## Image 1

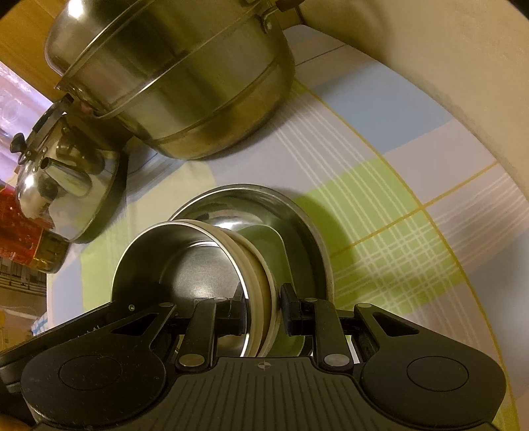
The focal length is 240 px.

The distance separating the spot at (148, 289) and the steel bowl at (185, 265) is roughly 3.3 centimeters.
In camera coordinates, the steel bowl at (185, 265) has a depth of 17.1 centimeters.
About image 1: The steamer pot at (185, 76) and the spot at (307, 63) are 22.6 centimeters apart.
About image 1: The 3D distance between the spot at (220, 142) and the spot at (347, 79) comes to 19.8 centimeters.
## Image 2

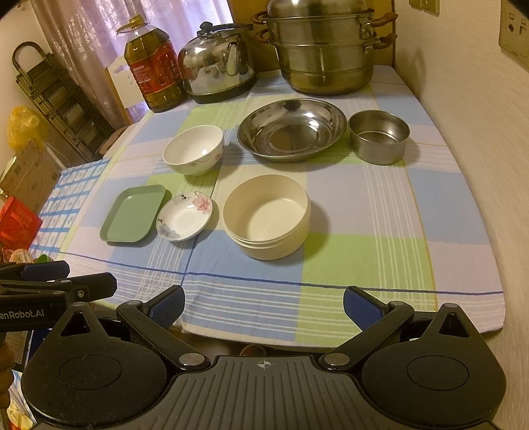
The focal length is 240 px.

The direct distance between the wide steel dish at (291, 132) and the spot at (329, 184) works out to 16.0 centimeters.
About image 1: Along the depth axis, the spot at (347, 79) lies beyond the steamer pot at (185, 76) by 8.5 centimeters.
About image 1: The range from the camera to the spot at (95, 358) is 4.8 centimeters.
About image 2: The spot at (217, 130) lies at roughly 45.9 centimeters from the camera.
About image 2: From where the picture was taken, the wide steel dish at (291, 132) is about 47.4 centimeters away.
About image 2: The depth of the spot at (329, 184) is 38.6 centimeters.
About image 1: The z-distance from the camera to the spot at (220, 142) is 28.6 centimeters.
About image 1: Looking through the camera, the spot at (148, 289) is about 16.2 centimeters away.
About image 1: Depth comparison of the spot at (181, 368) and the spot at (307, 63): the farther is the spot at (307, 63).
